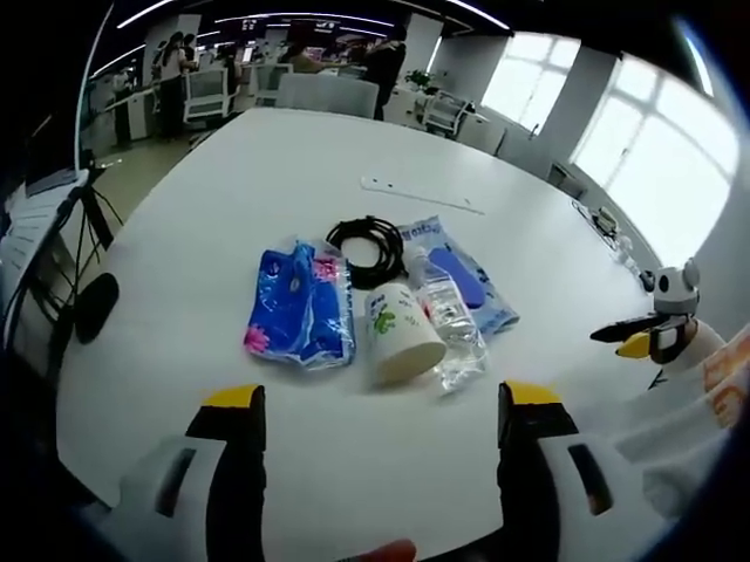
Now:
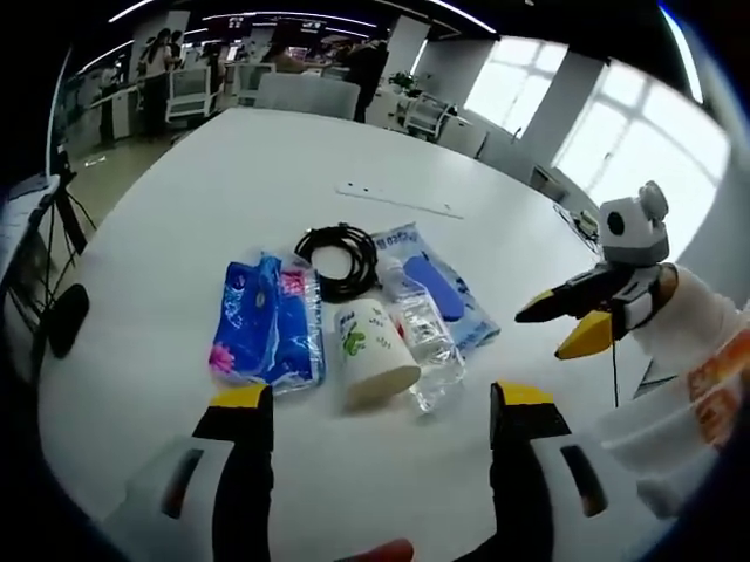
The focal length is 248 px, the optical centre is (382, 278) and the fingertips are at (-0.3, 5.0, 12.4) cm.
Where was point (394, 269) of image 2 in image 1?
[419, 258]
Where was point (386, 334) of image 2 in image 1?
[414, 314]
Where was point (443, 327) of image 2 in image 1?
[466, 310]
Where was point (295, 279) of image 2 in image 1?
[328, 266]
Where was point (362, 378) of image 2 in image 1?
[391, 355]
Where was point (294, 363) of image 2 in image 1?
[327, 343]
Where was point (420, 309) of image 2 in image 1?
[444, 293]
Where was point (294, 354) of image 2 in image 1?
[327, 334]
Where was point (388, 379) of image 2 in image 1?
[415, 358]
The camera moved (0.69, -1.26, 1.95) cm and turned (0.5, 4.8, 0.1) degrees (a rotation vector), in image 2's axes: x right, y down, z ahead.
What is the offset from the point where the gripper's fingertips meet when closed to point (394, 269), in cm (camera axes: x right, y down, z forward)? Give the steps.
Same point in image 1: (419, 258)
Lens distortion: small
Without the rotation = (419, 258) rotated by (-0.5, -4.8, -0.1) degrees = (398, 260)
Shift in y = 260 - 269 = -9 px, too small to triangulate
Depth ≈ 30.7 cm
Right of the camera = (x - centre x) × depth / focal length = (394 - 382) × 30.7 / 248 = 1.5 cm
Down from the camera = (y - centre y) × depth / focal length = (269 - 278) × 30.7 / 248 = -1.1 cm
Offset = (right, down, depth) - fingertips = (1.5, -1.1, 30.7) - (-0.3, 5.0, 12.4) = (1.8, -6.1, 18.3) cm
Between the fingers? no
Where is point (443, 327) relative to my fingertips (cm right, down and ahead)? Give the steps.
Same point in image 1: (466, 310)
Lens distortion: small
Without the rotation = (466, 310) rotated by (-0.5, -4.8, -0.1) degrees = (444, 311)
Shift in y = 311 - 327 = -16 px
Pixels from centre = 311 - 278 = 33 px
Depth = (focal length × move down - pixels from centre × move ahead) / shift = (248 × (-1.26) - 33 × 1.95) / (-16) = (-312.48 - 64.35) / (-16) = -376.83 / (-16) = 23.6 cm
Right of the camera ≈ 6.0 cm
Down from the camera ≈ 4.7 cm
Offset = (right, down, depth) - fingertips = (6.0, 4.7, 23.6) - (-0.3, 5.0, 12.4) = (6.3, -0.3, 11.2) cm
Between the fingers? no
